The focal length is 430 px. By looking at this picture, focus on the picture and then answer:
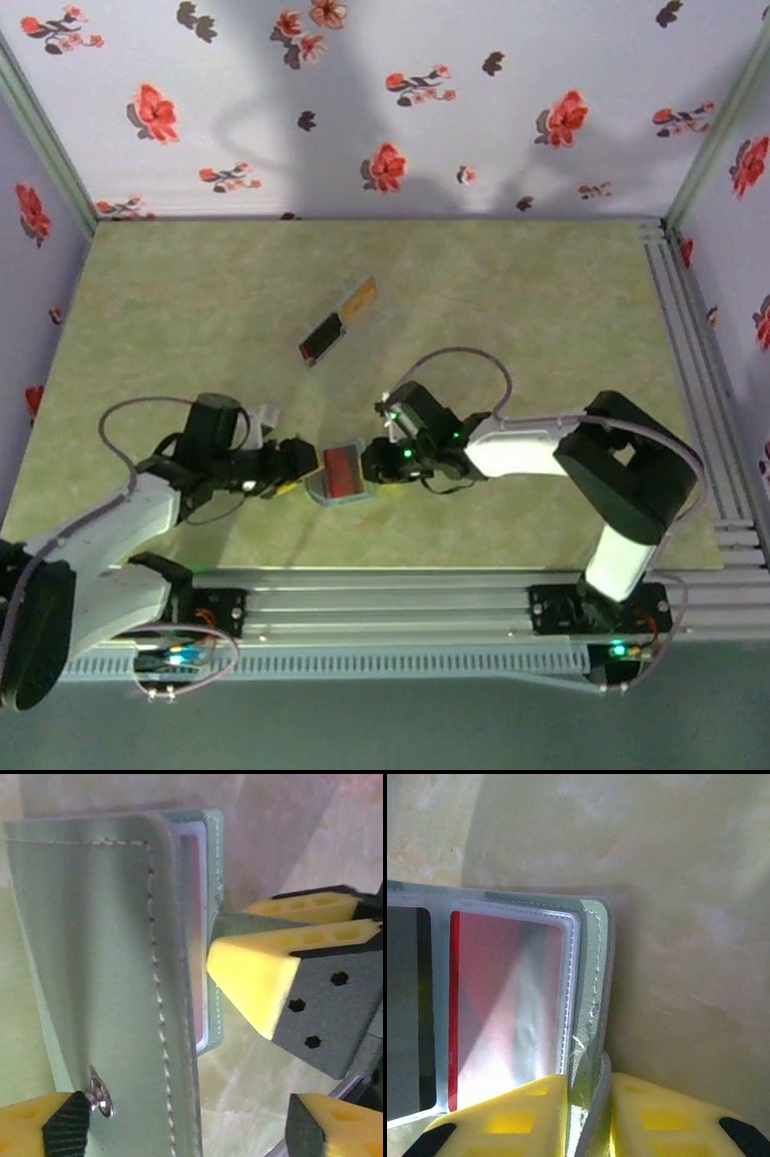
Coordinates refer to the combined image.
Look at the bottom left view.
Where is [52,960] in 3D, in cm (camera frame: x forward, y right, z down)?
(10.7, -3.5, -0.1)

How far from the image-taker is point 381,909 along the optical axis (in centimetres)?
17.9

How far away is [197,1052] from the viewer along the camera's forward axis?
0.640 ft

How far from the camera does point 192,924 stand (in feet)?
0.526

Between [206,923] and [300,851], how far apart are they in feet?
0.347

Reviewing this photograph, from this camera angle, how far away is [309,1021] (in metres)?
0.158

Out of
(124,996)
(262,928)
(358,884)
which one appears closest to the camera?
(124,996)

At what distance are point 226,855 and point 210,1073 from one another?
4.11 inches

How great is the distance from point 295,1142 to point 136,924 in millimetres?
56

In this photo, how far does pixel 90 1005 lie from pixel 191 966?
0.239 feet

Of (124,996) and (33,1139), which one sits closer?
(33,1139)

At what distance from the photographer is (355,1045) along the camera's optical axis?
162 mm

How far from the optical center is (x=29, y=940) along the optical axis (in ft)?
0.374

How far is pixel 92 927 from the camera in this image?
8.9 centimetres

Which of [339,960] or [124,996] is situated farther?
[339,960]

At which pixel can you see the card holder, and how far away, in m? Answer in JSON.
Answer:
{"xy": [104, 975], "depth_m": 0.091}

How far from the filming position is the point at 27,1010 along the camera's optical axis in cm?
12.2

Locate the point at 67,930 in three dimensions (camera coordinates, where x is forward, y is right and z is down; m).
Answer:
(0.097, -0.028, -0.008)
